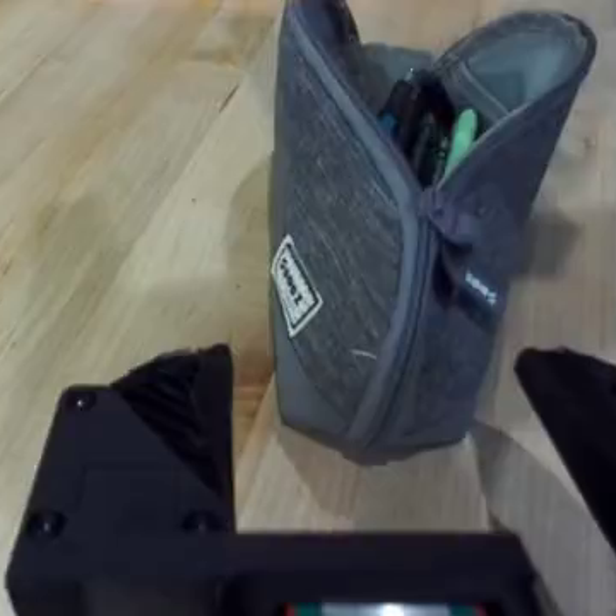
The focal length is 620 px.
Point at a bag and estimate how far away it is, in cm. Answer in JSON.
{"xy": [397, 254], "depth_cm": 20.2}
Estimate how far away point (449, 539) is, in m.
0.100
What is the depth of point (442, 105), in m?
0.340
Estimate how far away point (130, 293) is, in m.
0.302
